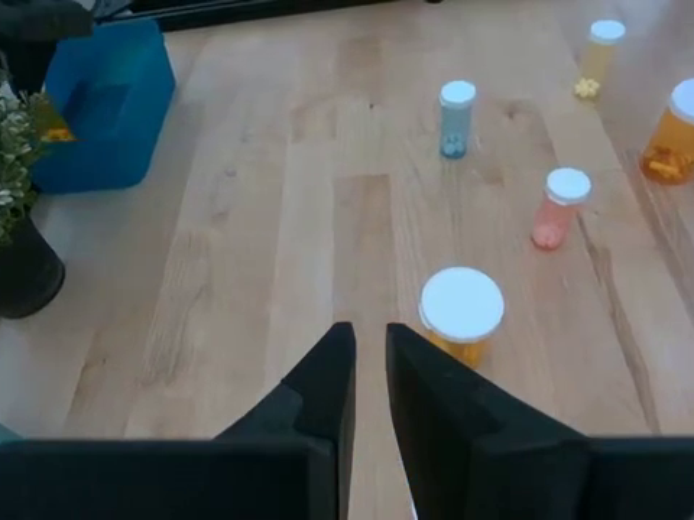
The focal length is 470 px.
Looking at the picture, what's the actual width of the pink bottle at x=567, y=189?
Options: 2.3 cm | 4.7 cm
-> 2.3 cm
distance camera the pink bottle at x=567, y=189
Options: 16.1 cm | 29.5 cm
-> 29.5 cm
